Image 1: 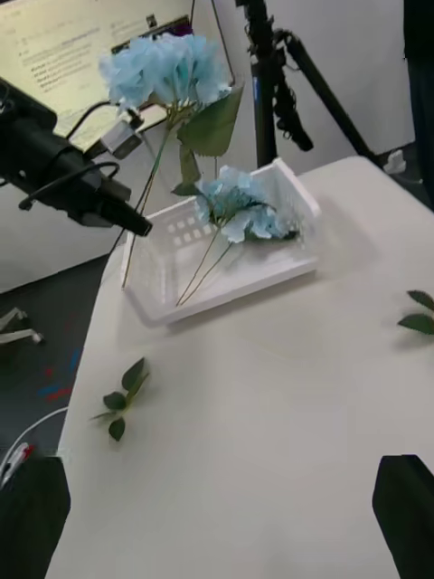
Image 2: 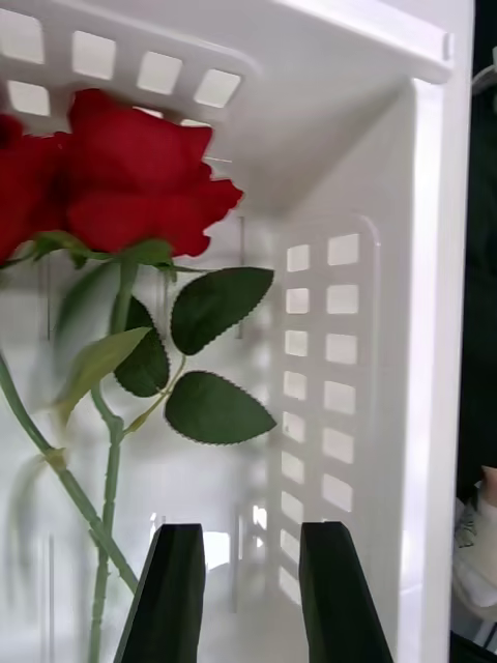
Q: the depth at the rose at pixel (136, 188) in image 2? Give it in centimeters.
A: 15.5
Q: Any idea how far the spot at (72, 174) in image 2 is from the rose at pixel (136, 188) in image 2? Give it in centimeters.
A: 2.4
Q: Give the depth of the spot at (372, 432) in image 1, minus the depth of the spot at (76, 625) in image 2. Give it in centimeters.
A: 19.6
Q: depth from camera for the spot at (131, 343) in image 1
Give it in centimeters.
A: 69.3
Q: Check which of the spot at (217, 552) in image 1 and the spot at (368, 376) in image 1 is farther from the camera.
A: spot at (368, 376) in image 1
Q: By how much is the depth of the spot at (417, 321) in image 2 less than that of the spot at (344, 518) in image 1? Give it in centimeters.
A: 19.3
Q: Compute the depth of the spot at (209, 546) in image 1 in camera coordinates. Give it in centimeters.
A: 39.0
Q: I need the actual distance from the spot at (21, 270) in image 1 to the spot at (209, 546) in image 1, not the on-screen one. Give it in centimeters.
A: 277.8
